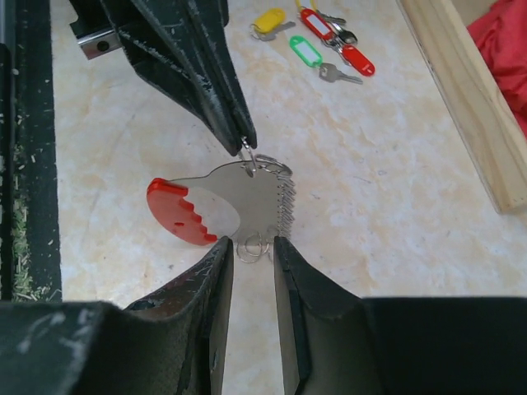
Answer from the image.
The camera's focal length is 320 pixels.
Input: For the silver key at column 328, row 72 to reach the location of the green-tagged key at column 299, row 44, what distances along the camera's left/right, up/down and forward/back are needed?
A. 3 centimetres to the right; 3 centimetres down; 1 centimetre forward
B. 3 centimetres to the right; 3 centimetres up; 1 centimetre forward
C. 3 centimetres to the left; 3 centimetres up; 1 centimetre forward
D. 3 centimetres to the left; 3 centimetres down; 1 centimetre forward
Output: C
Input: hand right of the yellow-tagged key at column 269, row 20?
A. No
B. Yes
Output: A
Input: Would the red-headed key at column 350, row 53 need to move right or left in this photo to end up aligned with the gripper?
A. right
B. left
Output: B
